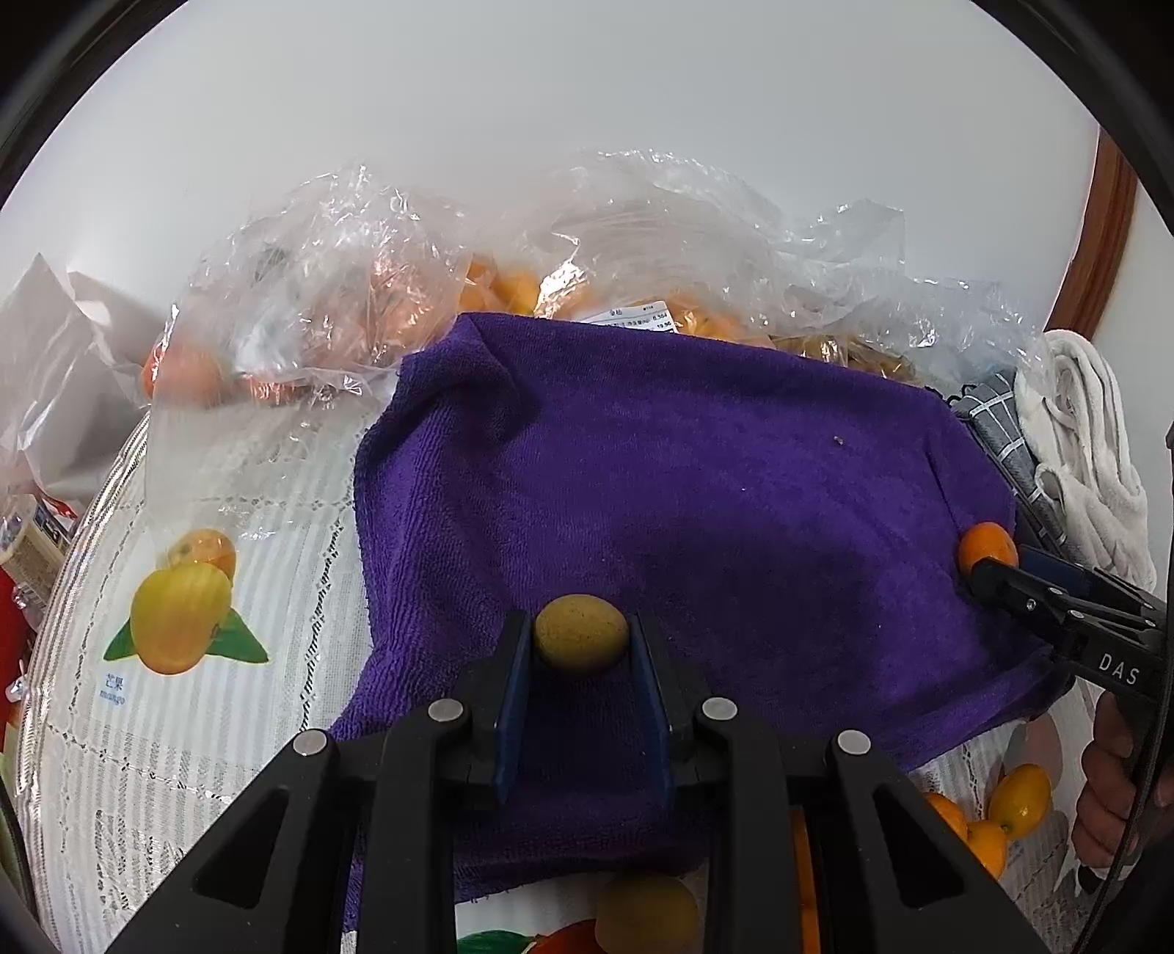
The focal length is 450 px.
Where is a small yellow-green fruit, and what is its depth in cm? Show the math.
Position in the image: (580, 633)
Edges: (581, 594), (581, 672)
Size in pixels = 672 - 594 = 78 px
True size ≈ 2.0 cm
Distance from the camera = focal length * true size / size in pixels = 450 * 2.0 / 78 = 11.5 cm
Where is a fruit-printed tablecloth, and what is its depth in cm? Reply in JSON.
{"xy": [221, 698], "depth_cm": 10.5}
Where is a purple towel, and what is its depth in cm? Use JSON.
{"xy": [683, 500], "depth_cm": 18.5}
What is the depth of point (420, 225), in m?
0.200
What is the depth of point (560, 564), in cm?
15.5
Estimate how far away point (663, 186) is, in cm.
22.0
